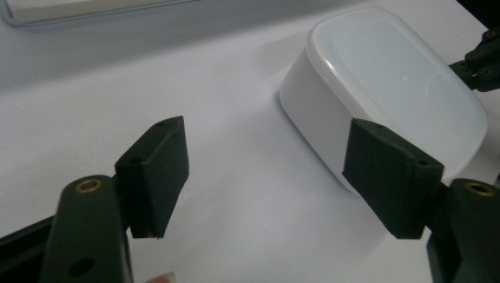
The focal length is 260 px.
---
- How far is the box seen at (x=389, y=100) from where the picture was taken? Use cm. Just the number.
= 15.6
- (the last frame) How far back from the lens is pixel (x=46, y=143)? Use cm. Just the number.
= 13.5
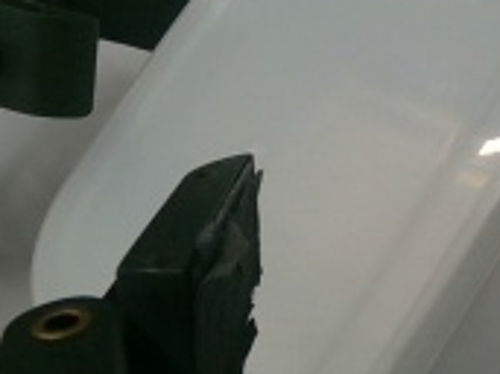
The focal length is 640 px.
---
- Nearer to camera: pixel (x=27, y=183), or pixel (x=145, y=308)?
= pixel (x=145, y=308)
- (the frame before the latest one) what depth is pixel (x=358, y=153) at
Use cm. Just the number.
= 9.8
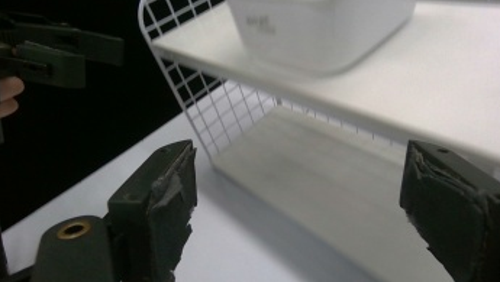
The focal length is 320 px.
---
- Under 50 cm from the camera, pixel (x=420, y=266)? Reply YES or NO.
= YES.
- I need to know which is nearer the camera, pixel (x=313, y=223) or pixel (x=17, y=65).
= pixel (x=17, y=65)
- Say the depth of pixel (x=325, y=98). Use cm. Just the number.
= 21.7
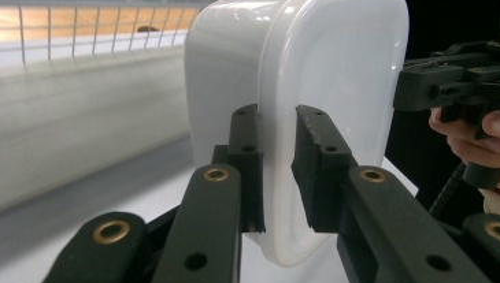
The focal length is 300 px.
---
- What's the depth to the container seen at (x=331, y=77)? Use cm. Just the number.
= 15.2
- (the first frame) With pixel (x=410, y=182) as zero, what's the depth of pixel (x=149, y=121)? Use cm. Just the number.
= 8.7
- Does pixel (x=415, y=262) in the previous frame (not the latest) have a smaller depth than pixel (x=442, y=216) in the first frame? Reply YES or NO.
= NO.
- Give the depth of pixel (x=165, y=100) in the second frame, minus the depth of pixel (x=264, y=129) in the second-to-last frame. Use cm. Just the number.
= -31.3
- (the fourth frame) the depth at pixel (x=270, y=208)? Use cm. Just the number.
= 12.7
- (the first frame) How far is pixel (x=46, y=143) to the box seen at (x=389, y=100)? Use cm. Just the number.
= 19.8
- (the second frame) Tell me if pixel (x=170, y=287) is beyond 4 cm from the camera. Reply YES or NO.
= YES.
